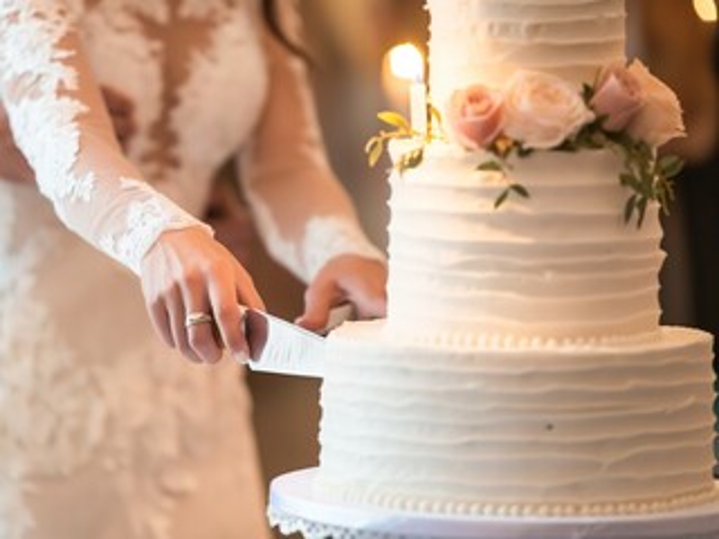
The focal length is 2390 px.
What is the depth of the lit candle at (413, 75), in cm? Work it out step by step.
Edge pixels: (406, 42), (415, 132)
Real span ≈ 12.4 cm
Span in pixels = sqrt((415 - 406)^2 + (132 - 42)^2) = 90 px
Depth = focal length * real span / span in pixels = 2390 * 12.4 / 90 = 329.3 cm
